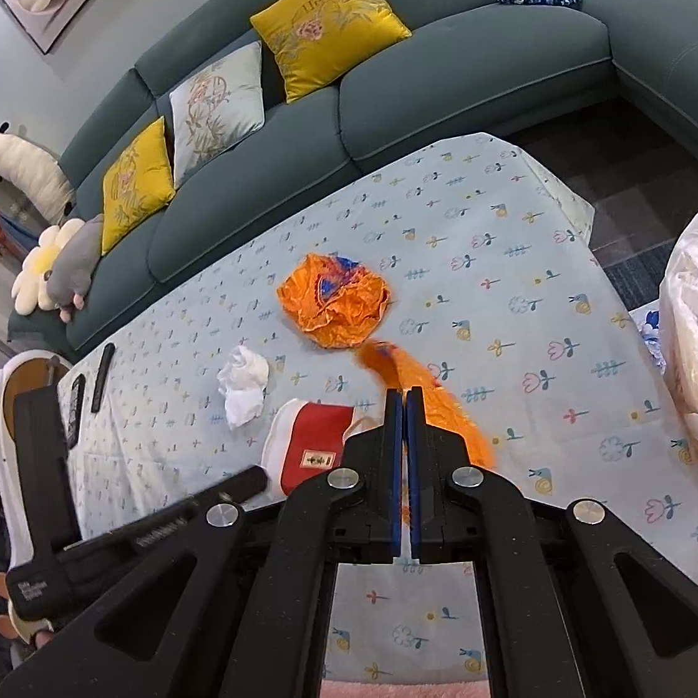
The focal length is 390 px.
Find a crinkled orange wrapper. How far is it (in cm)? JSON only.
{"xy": [334, 299], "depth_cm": 36.2}
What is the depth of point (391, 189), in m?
0.468
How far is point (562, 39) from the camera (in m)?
0.672
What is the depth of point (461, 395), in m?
0.283
